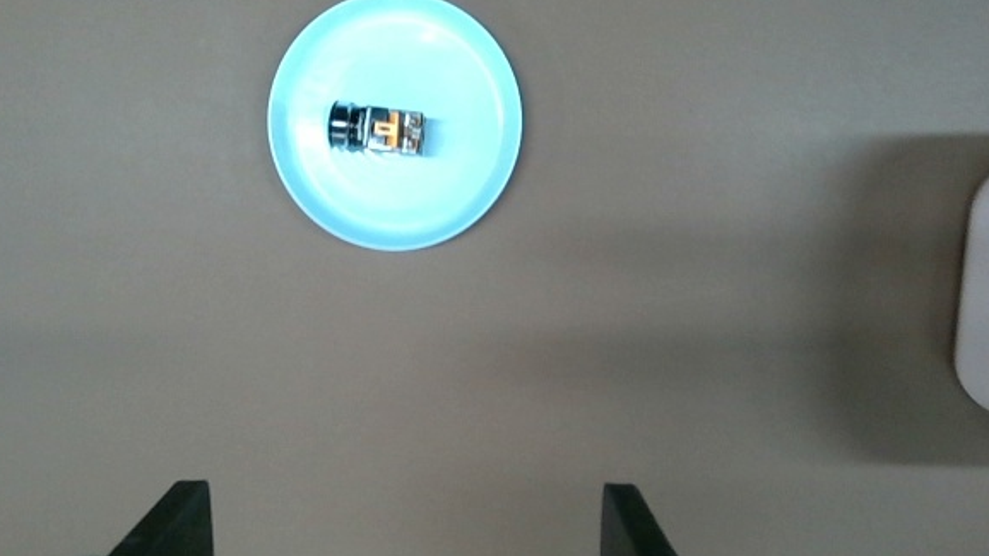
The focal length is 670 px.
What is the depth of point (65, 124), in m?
0.51
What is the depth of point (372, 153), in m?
0.50
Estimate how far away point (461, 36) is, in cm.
48.1
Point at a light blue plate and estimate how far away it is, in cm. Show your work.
Location: (392, 48)
Opposite edges: (269, 121), (521, 121)
Apparent size = 521 − 269 = 252 px
Actual size ≈ 18.4 cm
Depth = focal length × actual size / apparent size = 670 × 18.4 / 252 = 48.9 cm
